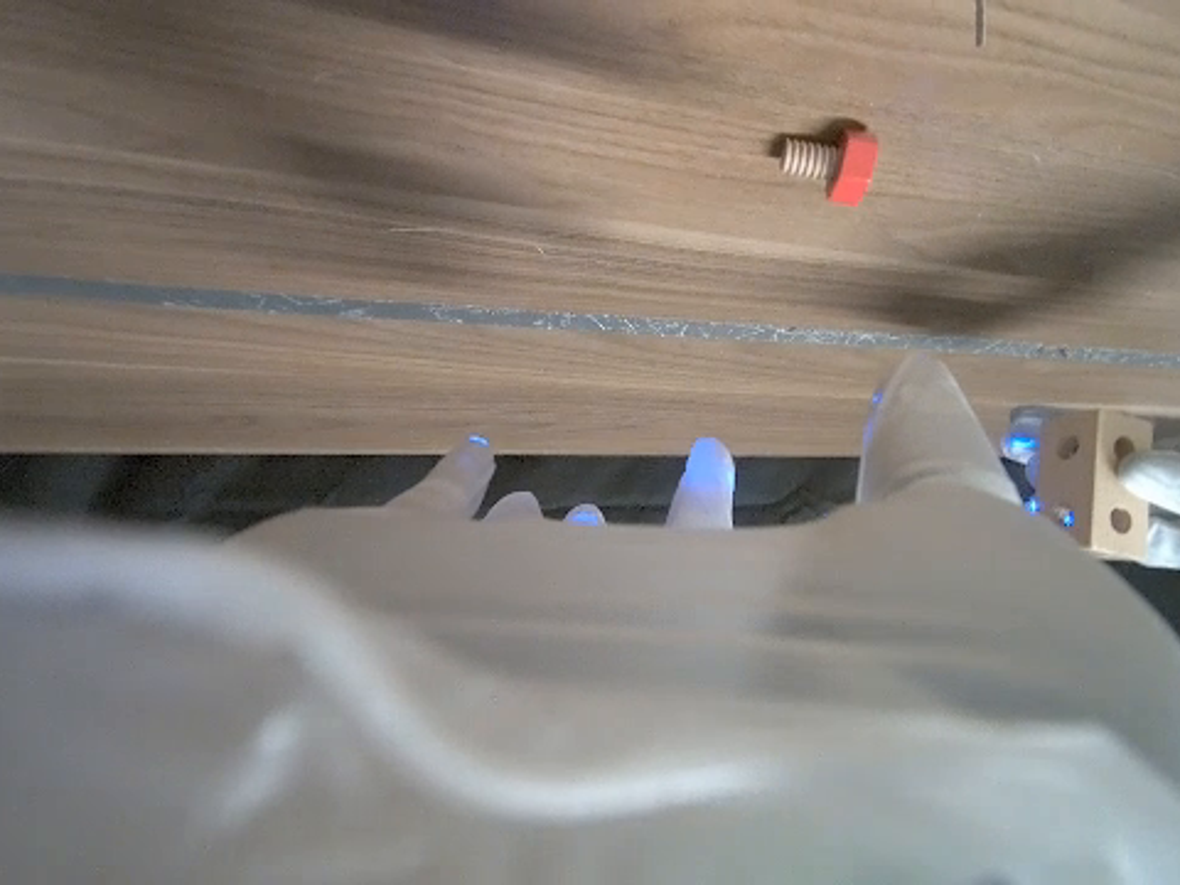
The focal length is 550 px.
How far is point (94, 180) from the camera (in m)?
0.204
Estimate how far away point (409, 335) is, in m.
0.324
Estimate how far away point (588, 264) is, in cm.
27.7
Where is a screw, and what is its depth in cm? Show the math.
Position in the image: (839, 163)
Edge pixels: (784, 145), (870, 173)
Span in pixels = √((870 - 784)² + (173 - 145)²) = 90 px
Physical span ≈ 3.4 cm
Depth = focal length × physical span / span in pixels = 550 × 3.4 / 90 = 20.8 cm
